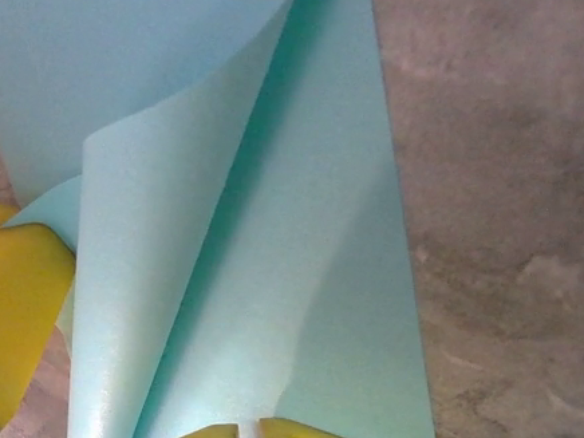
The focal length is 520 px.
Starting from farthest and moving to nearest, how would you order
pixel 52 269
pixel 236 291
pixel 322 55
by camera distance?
pixel 52 269, pixel 236 291, pixel 322 55

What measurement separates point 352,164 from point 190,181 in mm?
28

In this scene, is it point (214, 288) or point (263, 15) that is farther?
point (214, 288)

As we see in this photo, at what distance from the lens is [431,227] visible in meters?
0.062

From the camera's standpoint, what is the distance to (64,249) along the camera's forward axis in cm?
10.9

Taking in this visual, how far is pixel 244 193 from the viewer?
7.6cm

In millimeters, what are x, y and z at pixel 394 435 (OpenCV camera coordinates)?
(14, 31, 74)

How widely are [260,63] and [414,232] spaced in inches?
1.13

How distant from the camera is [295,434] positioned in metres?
0.081

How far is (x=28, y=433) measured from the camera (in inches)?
6.96

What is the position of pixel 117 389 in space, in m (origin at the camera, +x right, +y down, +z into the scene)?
(-0.038, 0.037, 0.109)

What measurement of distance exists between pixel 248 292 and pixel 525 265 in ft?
0.134

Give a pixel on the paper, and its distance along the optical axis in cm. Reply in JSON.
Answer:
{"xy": [271, 248], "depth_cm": 7.7}

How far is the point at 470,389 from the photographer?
65 millimetres

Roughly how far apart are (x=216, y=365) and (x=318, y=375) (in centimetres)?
2.3

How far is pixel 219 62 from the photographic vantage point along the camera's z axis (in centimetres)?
7.3

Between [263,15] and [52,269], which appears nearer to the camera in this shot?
[263,15]

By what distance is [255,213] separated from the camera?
0.250ft
